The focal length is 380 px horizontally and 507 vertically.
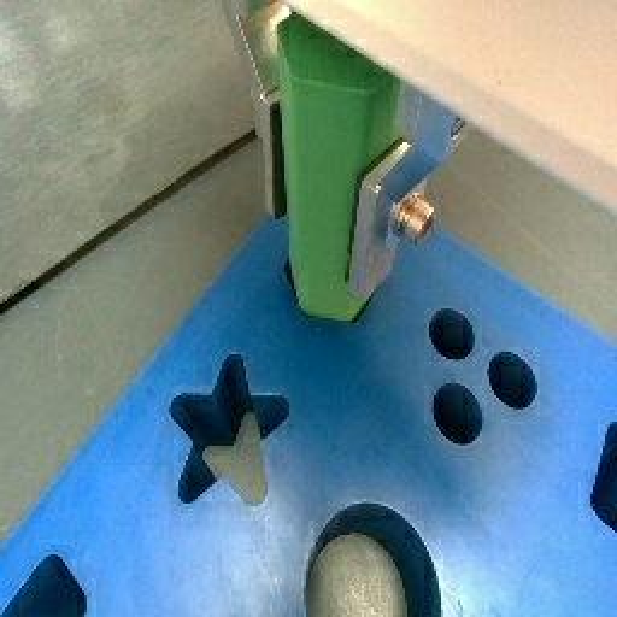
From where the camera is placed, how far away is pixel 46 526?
0.133 m

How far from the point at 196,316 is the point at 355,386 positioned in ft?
0.239

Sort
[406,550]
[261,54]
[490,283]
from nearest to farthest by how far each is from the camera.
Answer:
[261,54]
[406,550]
[490,283]

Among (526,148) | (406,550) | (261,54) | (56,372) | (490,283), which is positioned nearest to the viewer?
(526,148)

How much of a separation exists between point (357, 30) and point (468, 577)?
4.96 inches

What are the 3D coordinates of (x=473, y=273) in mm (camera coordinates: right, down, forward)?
(80, -13, 174)

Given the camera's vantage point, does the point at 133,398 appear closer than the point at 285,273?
Yes

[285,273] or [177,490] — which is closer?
[177,490]

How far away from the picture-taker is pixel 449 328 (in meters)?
0.172

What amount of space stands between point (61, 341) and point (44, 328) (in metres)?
0.014

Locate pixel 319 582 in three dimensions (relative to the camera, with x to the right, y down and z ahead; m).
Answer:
(0.008, 0.084, 0.155)

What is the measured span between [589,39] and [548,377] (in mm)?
118

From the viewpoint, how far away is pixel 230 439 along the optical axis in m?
0.174

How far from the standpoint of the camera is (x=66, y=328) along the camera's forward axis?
0.218m

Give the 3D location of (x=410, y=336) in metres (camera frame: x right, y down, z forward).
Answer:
(0.047, 0.008, 0.161)

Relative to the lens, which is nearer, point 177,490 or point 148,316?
point 177,490

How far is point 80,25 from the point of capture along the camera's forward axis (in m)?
0.220

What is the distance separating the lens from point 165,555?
12.8cm

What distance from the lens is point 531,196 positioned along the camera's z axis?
10.04 inches

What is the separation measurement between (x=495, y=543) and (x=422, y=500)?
0.025m

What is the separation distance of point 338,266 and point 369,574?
0.314ft

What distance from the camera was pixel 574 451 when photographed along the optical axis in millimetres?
137

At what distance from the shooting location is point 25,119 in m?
0.214
